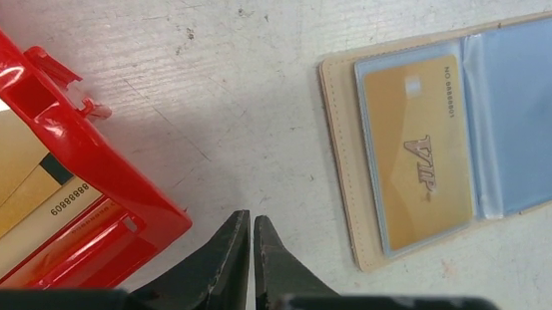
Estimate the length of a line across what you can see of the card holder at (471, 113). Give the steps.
Physical span ≈ 10.0 cm
Edge pixels: (447, 33), (485, 221)
Span in the image = √((485 - 447)² + (221 - 33)²) = 192 px
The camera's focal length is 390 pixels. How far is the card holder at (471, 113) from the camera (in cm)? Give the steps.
Depth = focal length · physical span / span in the image = 390 · 10.0 / 192 = 20.3 cm
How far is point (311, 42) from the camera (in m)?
0.176
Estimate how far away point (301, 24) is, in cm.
17.4
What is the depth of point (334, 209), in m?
0.190
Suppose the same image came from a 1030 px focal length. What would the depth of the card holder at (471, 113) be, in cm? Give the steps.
Depth = focal length · physical span / span in the image = 1030 · 10.0 / 192 = 53.6 cm
